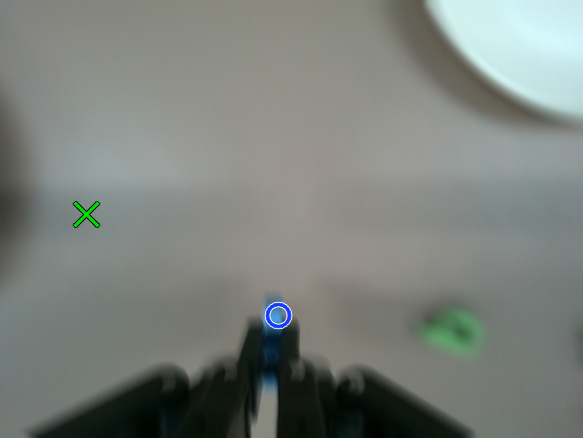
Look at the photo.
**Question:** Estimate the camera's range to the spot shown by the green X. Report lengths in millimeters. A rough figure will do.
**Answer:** approximately 225 mm

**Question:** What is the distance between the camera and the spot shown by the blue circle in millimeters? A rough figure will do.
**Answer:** approximately 152 mm

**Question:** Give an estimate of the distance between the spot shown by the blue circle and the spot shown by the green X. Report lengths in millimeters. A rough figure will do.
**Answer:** approximately 152 mm

